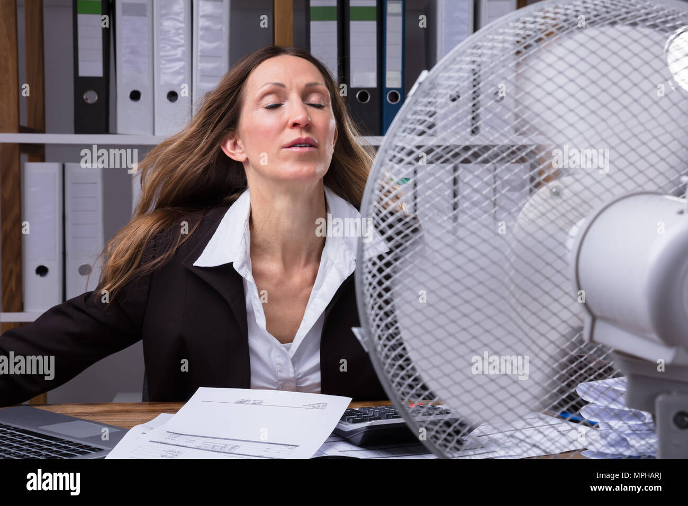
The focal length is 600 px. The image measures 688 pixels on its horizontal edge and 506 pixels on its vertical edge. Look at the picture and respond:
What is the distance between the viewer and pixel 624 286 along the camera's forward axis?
464mm

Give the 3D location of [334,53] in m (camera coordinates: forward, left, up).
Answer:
(1.65, 0.03, 0.55)

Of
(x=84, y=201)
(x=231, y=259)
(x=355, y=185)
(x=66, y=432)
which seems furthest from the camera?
(x=84, y=201)

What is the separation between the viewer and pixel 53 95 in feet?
6.53

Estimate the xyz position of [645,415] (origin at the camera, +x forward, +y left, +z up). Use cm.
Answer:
(61, -31, -17)

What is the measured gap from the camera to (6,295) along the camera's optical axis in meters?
1.62

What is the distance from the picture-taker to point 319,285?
4.00 ft

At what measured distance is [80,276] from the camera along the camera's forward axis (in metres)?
1.65

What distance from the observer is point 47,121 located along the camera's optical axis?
2002 millimetres

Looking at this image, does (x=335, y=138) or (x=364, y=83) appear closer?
(x=335, y=138)

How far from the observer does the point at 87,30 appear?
5.27 feet

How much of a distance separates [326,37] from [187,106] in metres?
0.43

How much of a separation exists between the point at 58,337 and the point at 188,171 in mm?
464

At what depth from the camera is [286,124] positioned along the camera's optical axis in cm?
110

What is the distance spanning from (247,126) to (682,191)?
0.84 metres

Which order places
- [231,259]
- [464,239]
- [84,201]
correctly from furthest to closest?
[84,201] > [231,259] > [464,239]

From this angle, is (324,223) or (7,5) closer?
(324,223)

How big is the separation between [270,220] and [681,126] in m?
0.85

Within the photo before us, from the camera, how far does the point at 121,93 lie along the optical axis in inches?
64.4

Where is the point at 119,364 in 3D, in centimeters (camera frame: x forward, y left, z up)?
(206, 78, -39)

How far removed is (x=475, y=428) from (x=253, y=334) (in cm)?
63

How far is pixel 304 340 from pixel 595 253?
75cm

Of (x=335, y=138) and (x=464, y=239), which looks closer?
(x=464, y=239)
